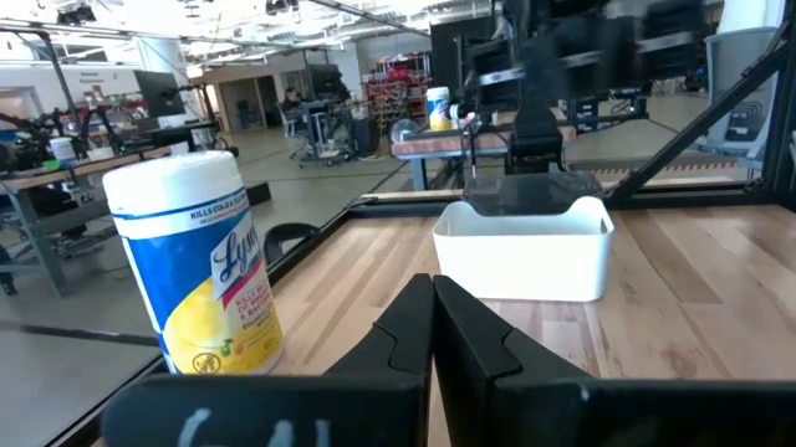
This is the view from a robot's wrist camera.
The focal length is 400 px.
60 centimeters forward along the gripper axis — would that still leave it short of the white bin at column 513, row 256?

nope

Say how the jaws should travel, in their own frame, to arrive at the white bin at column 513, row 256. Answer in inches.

right: 4.3 inches / down: 4.7 inches / forward: 11.7 inches

